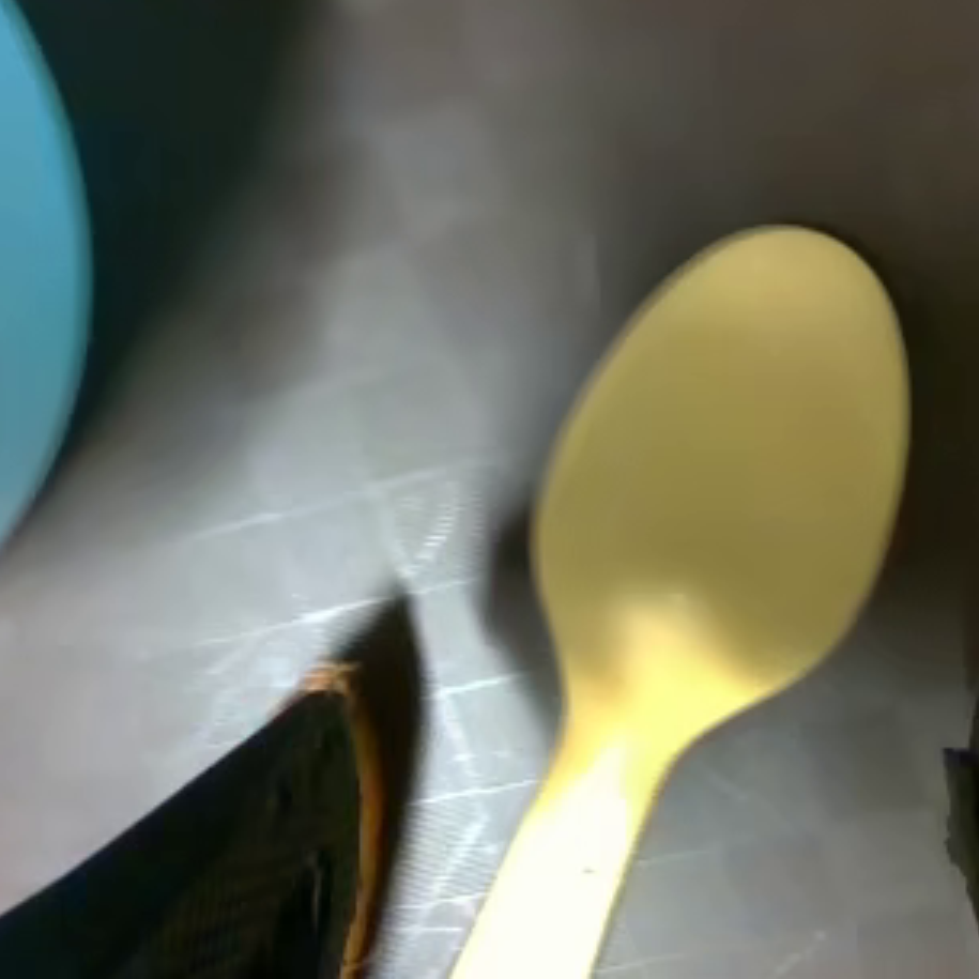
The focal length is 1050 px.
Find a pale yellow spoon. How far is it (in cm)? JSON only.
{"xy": [720, 495], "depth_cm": 10.4}
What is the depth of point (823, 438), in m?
0.10
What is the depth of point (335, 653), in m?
0.12
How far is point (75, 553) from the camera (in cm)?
12.3
